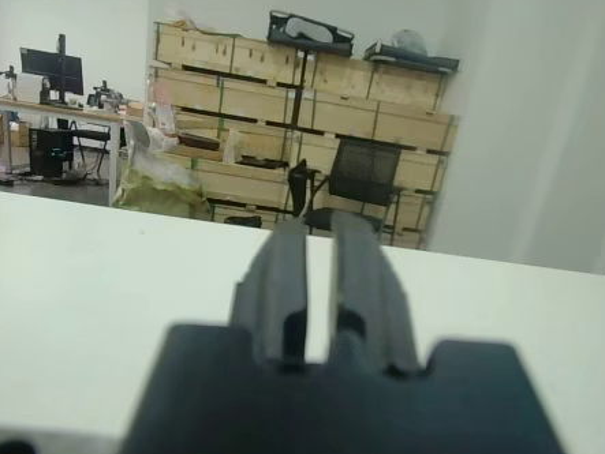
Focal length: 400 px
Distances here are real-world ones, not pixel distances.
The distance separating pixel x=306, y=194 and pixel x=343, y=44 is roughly 1.01 m.
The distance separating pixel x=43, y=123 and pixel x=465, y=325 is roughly 4.31 m.
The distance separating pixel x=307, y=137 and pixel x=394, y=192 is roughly 0.69 m.
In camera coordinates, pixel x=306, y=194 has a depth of 2.56 m.
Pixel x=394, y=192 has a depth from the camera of 2.70 m.
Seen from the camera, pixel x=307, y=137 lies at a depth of 2.79 m.
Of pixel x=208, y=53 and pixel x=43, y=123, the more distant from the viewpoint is pixel x=43, y=123.
